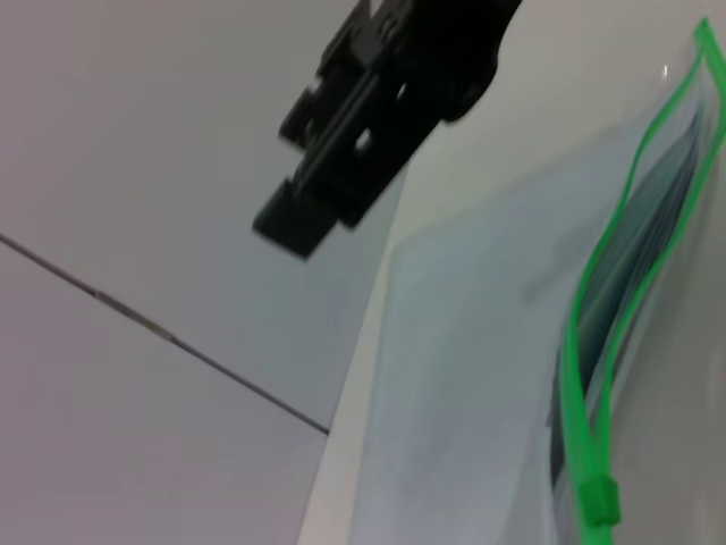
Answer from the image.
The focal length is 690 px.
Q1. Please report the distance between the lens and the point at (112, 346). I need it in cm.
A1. 34.6

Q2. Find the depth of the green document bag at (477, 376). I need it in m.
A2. 0.354

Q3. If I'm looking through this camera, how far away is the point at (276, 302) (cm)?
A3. 42.5

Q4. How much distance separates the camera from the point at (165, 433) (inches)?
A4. 14.0

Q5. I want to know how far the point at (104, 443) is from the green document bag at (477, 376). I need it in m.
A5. 0.185

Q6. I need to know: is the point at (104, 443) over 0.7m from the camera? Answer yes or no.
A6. No.

